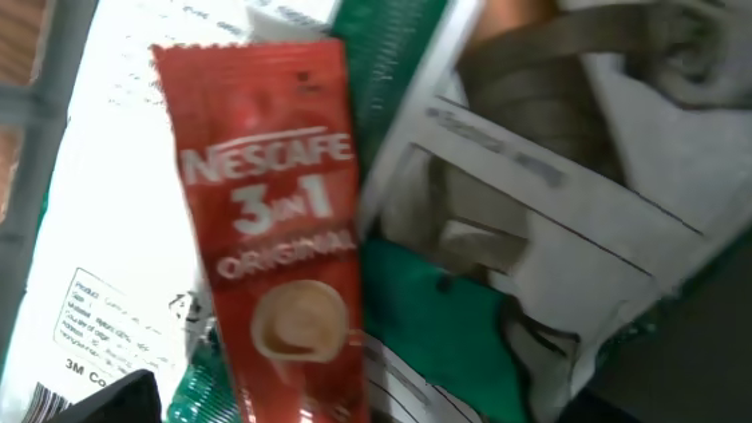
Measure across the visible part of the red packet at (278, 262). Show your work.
Real size ~ 3.0 cm
Edges: (204, 271), (356, 253)
Apparent size = sqrt((356 - 204)**2 + (271 - 253)**2) = 153 px
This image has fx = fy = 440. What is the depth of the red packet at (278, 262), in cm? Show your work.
Distance = focal length * real size / apparent size = 440 * 3.0 / 153 = 8.6 cm
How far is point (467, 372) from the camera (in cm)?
8.8
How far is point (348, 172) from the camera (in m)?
0.087
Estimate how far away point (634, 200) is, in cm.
7.9
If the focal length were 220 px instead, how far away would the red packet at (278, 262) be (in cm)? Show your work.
Distance = focal length * real size / apparent size = 220 * 3.0 / 153 = 4.3 cm
